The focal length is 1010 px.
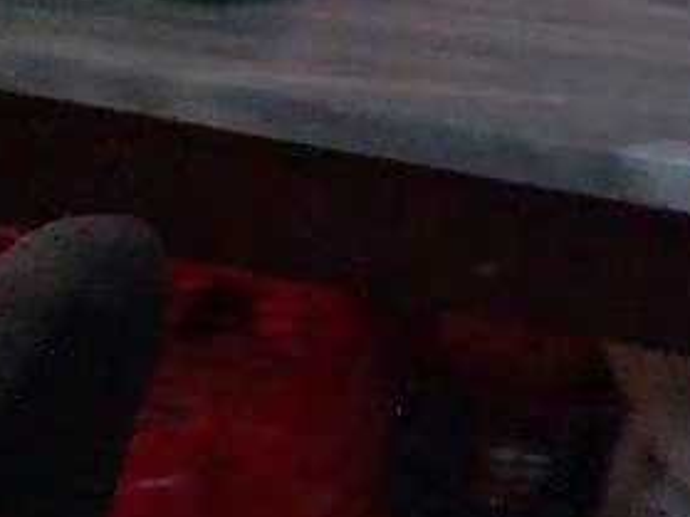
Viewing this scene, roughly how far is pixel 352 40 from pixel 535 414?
2.280 feet

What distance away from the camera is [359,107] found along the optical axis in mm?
289

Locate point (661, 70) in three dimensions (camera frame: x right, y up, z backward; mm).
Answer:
(104, 62, -320)

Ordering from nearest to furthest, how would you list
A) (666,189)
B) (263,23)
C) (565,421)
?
(666,189), (263,23), (565,421)

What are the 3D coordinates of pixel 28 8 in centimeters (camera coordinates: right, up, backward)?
(-10.0, 8.0, -32.7)

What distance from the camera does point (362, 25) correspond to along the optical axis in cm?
33.3

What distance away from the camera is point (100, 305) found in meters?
0.086

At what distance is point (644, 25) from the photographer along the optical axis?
1.142 feet

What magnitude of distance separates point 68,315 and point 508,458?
951 millimetres

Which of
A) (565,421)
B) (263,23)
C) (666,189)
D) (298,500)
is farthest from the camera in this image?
(565,421)

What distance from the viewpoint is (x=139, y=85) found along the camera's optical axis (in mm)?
298

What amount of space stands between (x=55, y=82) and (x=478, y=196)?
5.08 inches

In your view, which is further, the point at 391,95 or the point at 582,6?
the point at 582,6

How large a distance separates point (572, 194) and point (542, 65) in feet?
0.188

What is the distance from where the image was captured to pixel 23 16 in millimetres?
322

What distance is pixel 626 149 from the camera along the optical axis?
0.277 metres

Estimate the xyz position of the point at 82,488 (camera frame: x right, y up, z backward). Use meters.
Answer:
(-0.021, -0.018, -0.082)

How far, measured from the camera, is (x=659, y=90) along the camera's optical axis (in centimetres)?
30.8

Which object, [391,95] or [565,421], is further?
[565,421]

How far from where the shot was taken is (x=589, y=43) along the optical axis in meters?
0.333

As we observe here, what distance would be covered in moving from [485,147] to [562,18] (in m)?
0.095

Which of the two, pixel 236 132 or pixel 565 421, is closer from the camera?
pixel 236 132
